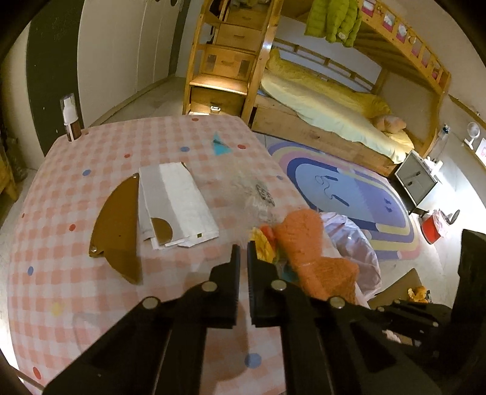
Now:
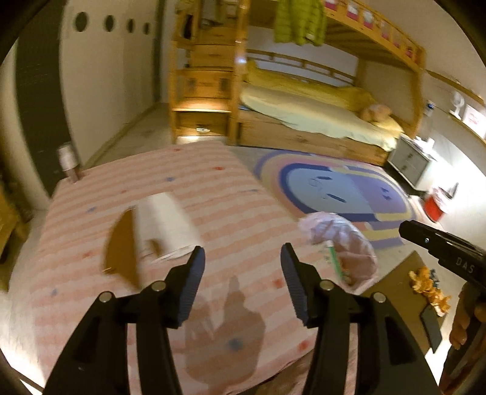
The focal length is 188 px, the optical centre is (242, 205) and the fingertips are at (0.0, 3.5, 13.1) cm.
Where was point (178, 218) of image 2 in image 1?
[194, 196]
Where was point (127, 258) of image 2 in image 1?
[125, 239]
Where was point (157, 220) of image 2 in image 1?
[168, 194]
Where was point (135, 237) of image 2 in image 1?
[138, 213]
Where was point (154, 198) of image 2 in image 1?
[166, 167]
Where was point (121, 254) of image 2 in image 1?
[116, 233]
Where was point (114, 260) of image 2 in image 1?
[106, 239]
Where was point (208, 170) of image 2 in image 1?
[228, 147]
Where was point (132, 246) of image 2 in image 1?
[134, 224]
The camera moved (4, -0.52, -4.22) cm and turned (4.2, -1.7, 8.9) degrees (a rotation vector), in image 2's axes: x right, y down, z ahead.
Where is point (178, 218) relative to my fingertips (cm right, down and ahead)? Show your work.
Same point in image 1: (194, 196)
Lens distortion: too large to triangulate
Depth by eye ≈ 25.5 cm
Right of the camera ≈ -9.1 cm
Down from the camera ≈ 1.9 cm
From the fingertips = (right, down, depth) - fingertips = (-9.1, 1.9, 25.5) - (0.0, 3.5, 13.1) = (-9.1, -1.6, 12.4) cm
If I closed now, would that point be between the fingertips? no
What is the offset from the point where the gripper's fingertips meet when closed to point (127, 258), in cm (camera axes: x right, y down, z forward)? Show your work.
Same point in image 1: (125, 239)
Lens distortion: too large to triangulate
Depth by eye ≈ 19.0 cm
Right of the camera ≈ -13.9 cm
Down from the camera ≈ 6.4 cm
From the fingertips = (right, down, depth) - fingertips = (-13.9, 6.4, 19.0) - (0.0, 3.5, 13.1) = (-13.9, 2.9, 5.9) cm
If I closed now, would that point be between the fingertips? no
